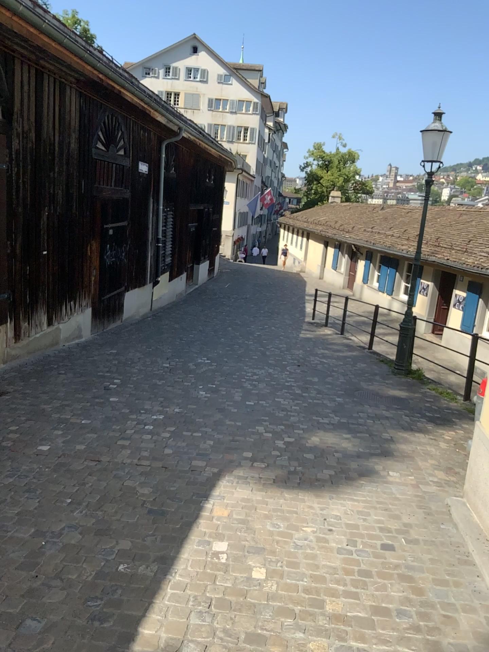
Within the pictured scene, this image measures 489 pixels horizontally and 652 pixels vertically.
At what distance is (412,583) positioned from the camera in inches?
109

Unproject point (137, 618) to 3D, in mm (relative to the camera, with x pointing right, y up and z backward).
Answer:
(-470, -1283, -2371)

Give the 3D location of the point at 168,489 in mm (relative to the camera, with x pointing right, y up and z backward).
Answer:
(-531, -1130, -3734)

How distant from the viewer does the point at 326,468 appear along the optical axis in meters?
4.35

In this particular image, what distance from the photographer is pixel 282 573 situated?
278 cm

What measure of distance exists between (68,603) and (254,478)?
181cm

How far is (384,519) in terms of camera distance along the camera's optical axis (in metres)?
3.48

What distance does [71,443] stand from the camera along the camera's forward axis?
448cm

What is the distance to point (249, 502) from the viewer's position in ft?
11.8

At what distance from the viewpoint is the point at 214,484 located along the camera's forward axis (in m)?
3.88

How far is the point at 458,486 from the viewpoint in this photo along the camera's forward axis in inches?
167

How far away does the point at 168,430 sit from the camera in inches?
196

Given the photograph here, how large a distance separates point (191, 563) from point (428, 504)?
1.85m

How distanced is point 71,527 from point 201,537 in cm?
75

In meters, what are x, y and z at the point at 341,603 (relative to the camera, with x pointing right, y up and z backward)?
(0.45, -1.31, -2.55)
